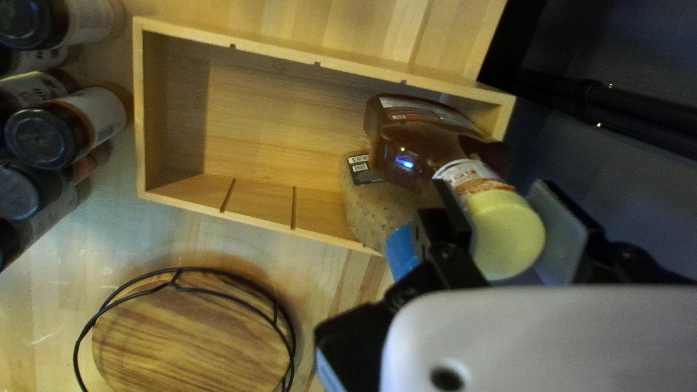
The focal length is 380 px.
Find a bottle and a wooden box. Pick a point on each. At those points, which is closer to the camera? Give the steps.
Bottle: at (56, 130), depth: about 25.7 cm
Wooden box: at (250, 103), depth: about 35.9 cm
Comparison: 25.7 < 35.9
Closer to the camera: bottle
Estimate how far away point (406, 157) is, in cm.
22.4
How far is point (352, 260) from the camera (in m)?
0.45
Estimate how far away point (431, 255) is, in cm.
11.1
